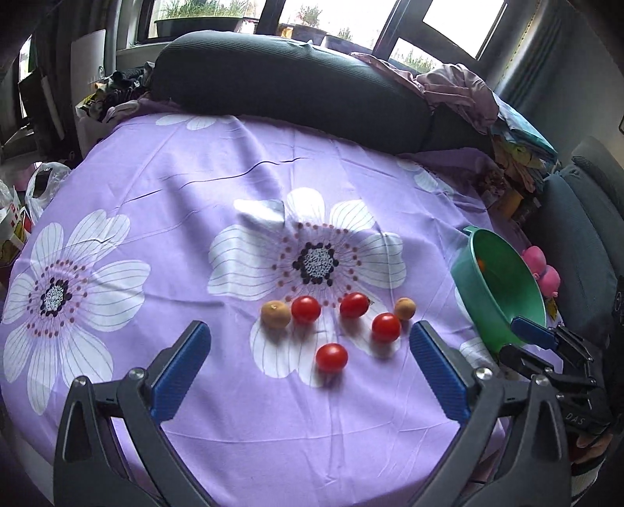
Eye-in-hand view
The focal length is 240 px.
The brown fruit seen at 276,312 from the dark cushion seen at 211,73, distance? Use a full sentence.
Answer: The distance separating the brown fruit seen at 276,312 and the dark cushion seen at 211,73 is roughly 54.9 cm.
Which has the larger depth value, the brown fruit seen at 276,312 or the dark cushion seen at 211,73? Use a full sentence.
Answer: For the brown fruit seen at 276,312 versus the dark cushion seen at 211,73, the deeper object is the dark cushion.
Do you know how wide the brown fruit seen at 276,312 is? Use a full sentence.
Answer: The width across the brown fruit seen at 276,312 works out to 2.7 cm.
whats closer to the camera the green bowl seen at 503,293 or the purple flowered cloth seen at 187,217
Use a full sentence.
Answer: Of the green bowl seen at 503,293 and the purple flowered cloth seen at 187,217, the camera is closer to the purple flowered cloth.
